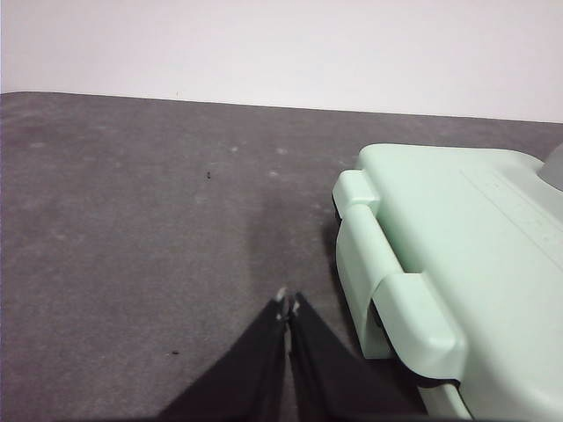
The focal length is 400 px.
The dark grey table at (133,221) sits 36.6cm from the camera.
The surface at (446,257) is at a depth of 21.3cm.
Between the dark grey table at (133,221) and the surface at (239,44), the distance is 40.0cm.
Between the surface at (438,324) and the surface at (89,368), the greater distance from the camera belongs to the surface at (89,368).
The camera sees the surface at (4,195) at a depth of 38.2cm.
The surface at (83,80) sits 64.7cm from the camera.
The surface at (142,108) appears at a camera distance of 63.0cm.
